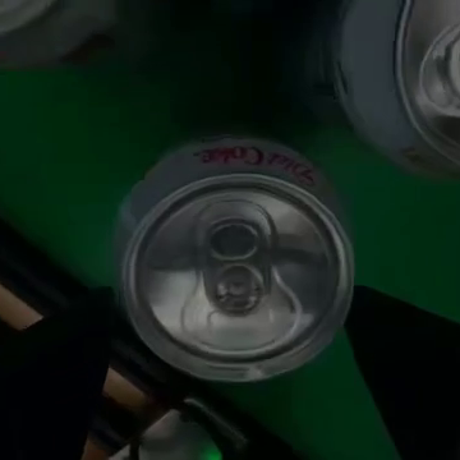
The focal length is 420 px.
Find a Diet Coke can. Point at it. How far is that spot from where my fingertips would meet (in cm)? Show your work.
Where the fingertips would meet: pixel (231, 307), depth ≈ 11.0 cm
Diet Coke can: pixel (235, 262), depth ≈ 9.7 cm
Ahead = object depth - fingertip depth = 9.7 - 11.0 = -1.3 cm
Right of the fingertips ≈ 0.0 cm
Down from the fingertips ≈ -1.3 cm
Distance = √(ahead² + right² + down²) = √((-1.3)² + 0.0² + (-1.3)²) = 1.8 cm
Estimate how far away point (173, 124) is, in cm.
20.7
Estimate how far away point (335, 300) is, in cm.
10.0
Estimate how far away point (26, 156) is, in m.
0.22
